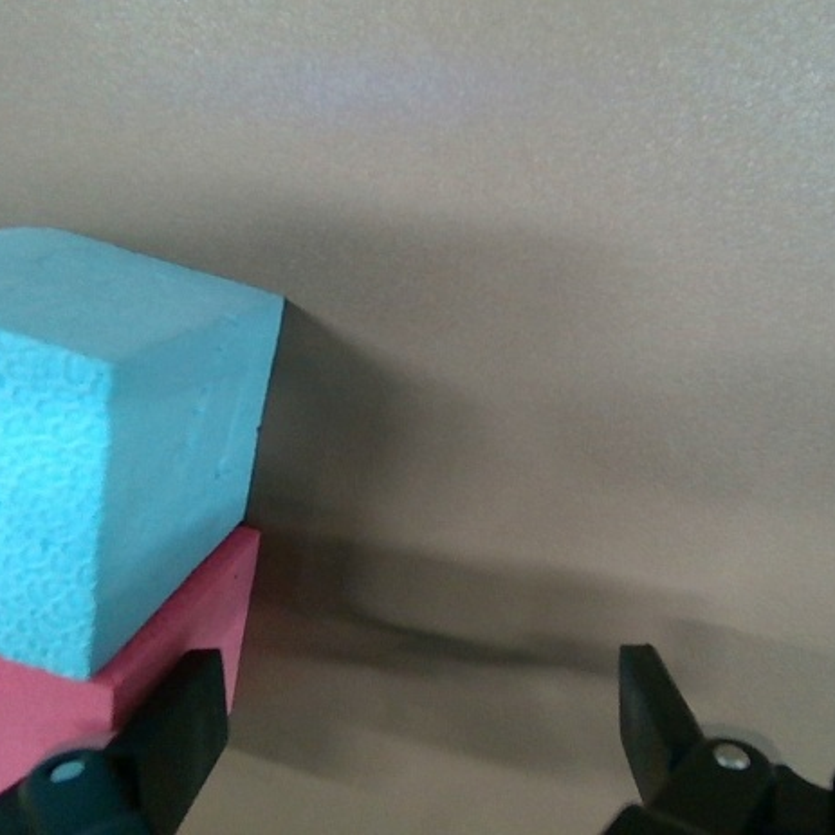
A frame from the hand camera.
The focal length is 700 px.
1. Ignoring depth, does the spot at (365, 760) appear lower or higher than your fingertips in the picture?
lower
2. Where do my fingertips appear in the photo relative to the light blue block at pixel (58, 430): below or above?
below
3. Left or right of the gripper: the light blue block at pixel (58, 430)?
left
